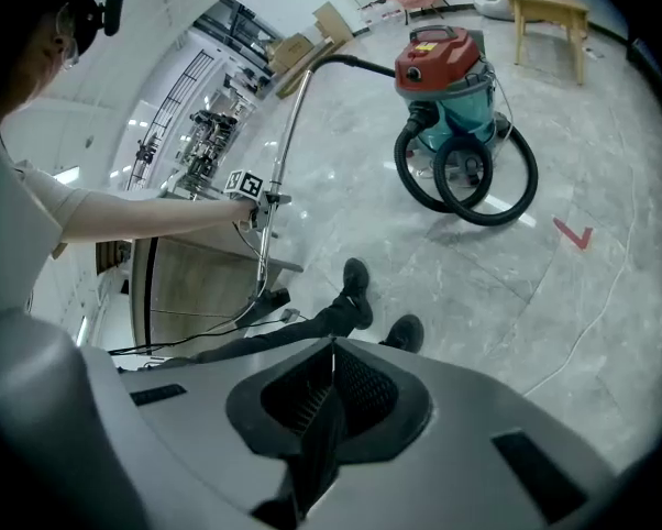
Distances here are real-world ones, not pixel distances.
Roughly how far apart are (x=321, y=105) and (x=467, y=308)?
82.29 inches

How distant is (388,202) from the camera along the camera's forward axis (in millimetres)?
672

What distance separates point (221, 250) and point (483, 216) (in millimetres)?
909

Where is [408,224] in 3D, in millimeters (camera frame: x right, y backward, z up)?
(302, -600, 155)

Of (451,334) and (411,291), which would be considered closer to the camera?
(451,334)

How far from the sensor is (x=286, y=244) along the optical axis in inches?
42.41

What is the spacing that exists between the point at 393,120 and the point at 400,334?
1.094 m

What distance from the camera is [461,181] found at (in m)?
0.481

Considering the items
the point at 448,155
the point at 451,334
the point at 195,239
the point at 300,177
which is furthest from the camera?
the point at 300,177

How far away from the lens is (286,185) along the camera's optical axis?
1284mm

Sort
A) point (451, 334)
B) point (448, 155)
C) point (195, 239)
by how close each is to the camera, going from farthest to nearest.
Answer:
point (195, 239), point (451, 334), point (448, 155)

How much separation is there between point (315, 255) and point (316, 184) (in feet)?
1.646

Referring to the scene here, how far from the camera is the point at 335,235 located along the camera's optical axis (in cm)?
82.1

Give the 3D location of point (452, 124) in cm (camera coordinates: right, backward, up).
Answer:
(37.1, -34.0, 42.4)

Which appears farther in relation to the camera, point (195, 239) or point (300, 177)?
point (300, 177)

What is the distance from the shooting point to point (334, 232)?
2.726 ft

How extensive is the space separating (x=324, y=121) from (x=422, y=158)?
42.77 inches

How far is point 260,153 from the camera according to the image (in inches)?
81.16

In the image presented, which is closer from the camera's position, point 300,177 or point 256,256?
point 256,256

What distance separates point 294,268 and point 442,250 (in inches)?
27.40

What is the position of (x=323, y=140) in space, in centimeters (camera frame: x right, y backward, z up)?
(-5.8, -110.4, 97.1)

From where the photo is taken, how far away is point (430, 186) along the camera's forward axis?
562 mm

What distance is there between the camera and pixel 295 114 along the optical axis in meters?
0.401
